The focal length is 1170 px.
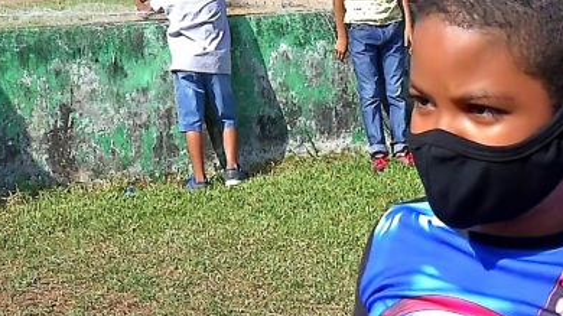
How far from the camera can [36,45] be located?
7036 mm

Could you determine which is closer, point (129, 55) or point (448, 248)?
point (448, 248)

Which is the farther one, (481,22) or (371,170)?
(371,170)

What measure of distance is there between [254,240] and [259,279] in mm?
575

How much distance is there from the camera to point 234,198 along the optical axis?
22.2ft

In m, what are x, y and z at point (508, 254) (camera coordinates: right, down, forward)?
(0.30, 0.13, 1.51)

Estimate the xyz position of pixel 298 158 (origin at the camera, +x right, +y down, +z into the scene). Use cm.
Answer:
(11, 0, 757)

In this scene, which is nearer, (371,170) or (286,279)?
(286,279)

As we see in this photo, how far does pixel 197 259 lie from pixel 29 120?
6.05ft

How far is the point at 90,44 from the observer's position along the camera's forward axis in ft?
23.4

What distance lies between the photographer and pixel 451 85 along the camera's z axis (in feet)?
4.88

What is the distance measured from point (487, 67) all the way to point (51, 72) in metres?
5.84

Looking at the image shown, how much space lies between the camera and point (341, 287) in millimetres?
5251

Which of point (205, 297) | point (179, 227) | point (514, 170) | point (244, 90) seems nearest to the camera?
point (514, 170)

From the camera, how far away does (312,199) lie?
6.62m

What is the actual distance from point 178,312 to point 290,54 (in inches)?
110

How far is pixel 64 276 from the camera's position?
5616 mm

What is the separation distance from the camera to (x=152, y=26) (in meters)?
7.25

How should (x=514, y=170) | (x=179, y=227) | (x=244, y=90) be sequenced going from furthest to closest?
(x=244, y=90)
(x=179, y=227)
(x=514, y=170)

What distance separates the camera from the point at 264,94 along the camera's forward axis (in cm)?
748

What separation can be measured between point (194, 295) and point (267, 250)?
2.13 feet

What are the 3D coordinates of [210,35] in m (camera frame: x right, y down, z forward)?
(-0.43, -0.74, 7.06)

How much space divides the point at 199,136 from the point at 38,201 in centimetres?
102
